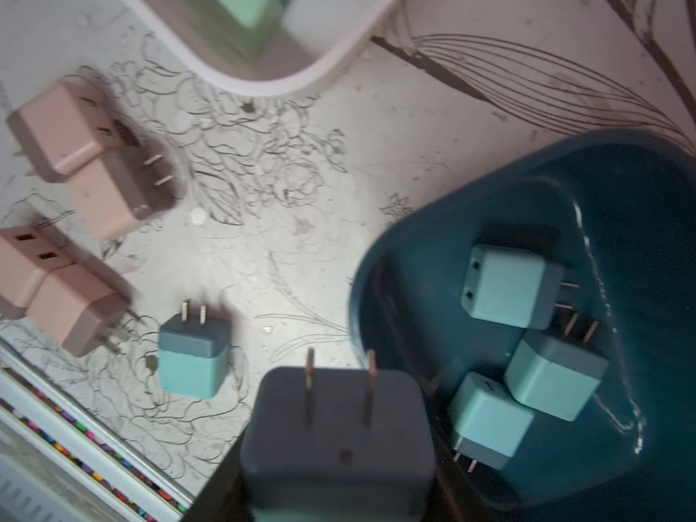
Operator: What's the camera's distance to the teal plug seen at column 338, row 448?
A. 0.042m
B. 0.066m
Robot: B. 0.066m
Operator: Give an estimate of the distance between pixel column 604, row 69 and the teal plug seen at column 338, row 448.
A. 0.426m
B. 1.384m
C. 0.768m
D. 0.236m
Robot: D. 0.236m
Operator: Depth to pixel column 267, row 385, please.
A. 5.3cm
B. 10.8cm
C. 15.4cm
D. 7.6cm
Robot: D. 7.6cm
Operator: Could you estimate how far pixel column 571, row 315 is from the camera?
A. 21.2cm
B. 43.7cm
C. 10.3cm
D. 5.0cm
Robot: A. 21.2cm
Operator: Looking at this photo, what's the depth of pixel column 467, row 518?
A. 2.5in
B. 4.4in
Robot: A. 2.5in
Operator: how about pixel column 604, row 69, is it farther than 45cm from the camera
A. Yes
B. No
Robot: B. No
